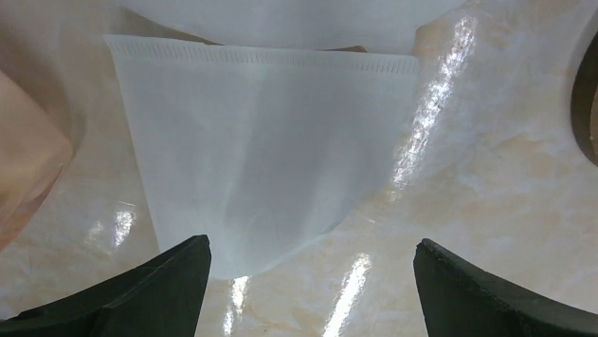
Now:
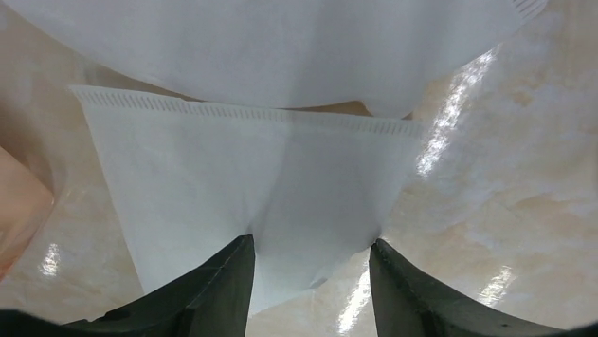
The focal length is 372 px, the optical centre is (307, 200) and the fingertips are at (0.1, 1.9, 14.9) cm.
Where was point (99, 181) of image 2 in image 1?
[116, 135]
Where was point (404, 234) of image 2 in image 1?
[401, 178]
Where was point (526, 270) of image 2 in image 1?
[509, 212]
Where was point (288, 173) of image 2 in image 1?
[298, 118]
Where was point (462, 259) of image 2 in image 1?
[453, 203]
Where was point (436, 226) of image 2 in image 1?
[429, 169]
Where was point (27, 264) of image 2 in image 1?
[36, 228]
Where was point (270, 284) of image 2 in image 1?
[273, 241]
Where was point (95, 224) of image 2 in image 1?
[109, 182]
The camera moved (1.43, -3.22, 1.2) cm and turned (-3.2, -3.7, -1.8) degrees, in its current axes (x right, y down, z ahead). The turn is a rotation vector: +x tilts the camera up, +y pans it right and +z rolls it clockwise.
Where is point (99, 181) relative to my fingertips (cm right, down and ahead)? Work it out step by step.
In image 1: (116, 135)
Lens distortion: small
Corrected for the turn = (116, 135) rotated by (3.2, 3.7, 1.8) degrees = (146, 110)
Parallax in y = 110 - 181 = -71 px
Pixels from centre = 110 - 200 = -90 px
Depth = (focal length · move down - pixels from centre · move ahead) / parallax = (372 · (-3.22) - (-90) · 1.2) / (-71) = (-1197.84 - (-108)) / (-71) = -1089.84 / (-71) = 15.3 cm
Right of the camera = (x - centre x) · depth / focal length = (99 - 307) · 15.3 / 372 = -8.6 cm
Down from the camera = (y - centre y) · depth / focal length = (181 - 200) · 15.3 / 372 = -0.8 cm
From the fingertips = (right, down, depth) - fingertips = (-8.6, -0.8, 15.3) - (0.1, 1.9, 14.9) = (-8.7, -2.7, 0.4) cm
If I closed now, would that point be between the fingertips? no
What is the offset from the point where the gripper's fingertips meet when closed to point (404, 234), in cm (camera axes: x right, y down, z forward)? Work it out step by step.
In image 1: (401, 178)
Lens distortion: small
Corrected for the turn = (401, 178) rotated by (3.2, 3.7, 1.8) degrees = (429, 160)
Parallax in y = 160 - 234 = -74 px
Pixels from centre = 160 - 200 = -40 px
Depth = (focal length · move down - pixels from centre · move ahead) / parallax = (372 · (-3.22) - (-40) · 1.2) / (-74) = (-1197.84 - (-48)) / (-74) = -1149.84 / (-74) = 15.5 cm
Right of the camera = (x - centre x) · depth / focal length = (404 - 307) · 15.5 / 372 = 4.0 cm
Down from the camera = (y - centre y) · depth / focal length = (234 - 200) · 15.5 / 372 = 1.4 cm
From the fingertips = (right, down, depth) - fingertips = (4.0, 1.4, 15.5) - (0.1, 1.9, 14.9) = (3.9, -0.5, 0.6) cm
If I closed now, would that point be between the fingertips? maybe
